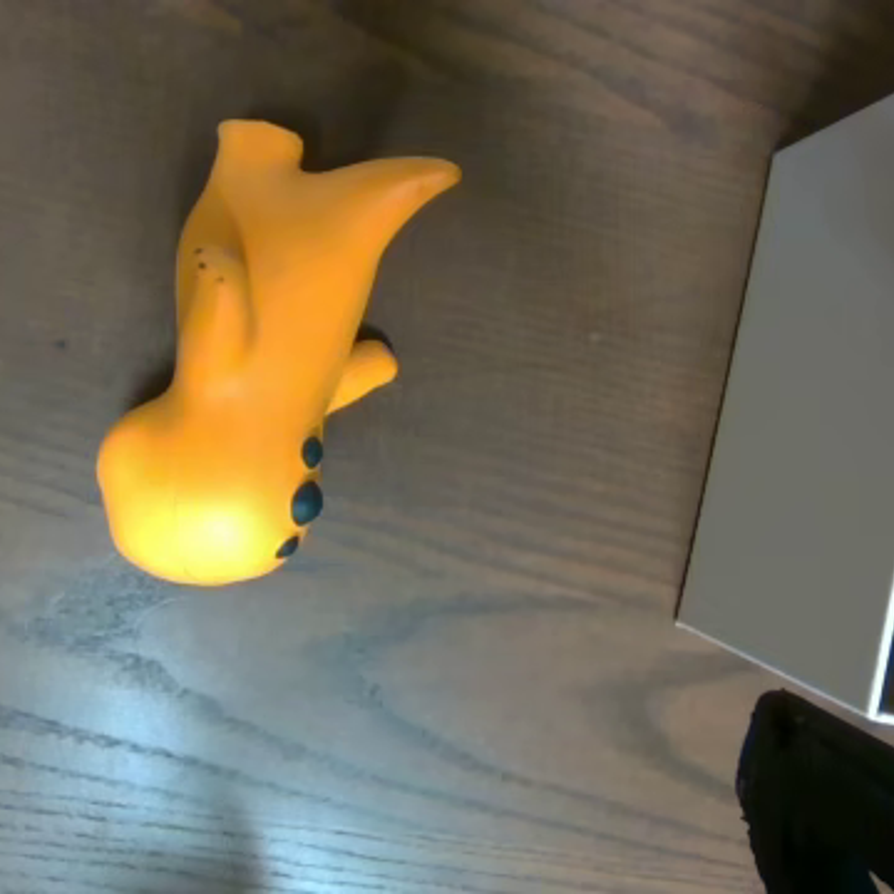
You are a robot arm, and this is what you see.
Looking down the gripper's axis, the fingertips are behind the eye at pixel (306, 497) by 13.4 cm.
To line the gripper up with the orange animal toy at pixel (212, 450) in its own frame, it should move 3.8 cm to the left and 2.8 cm down.
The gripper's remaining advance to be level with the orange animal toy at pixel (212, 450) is 13.2 cm.
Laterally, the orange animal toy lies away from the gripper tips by 3.8 cm to the left.
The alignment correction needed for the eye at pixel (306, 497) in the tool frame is 1.2 cm to the left and 4.4 cm down.
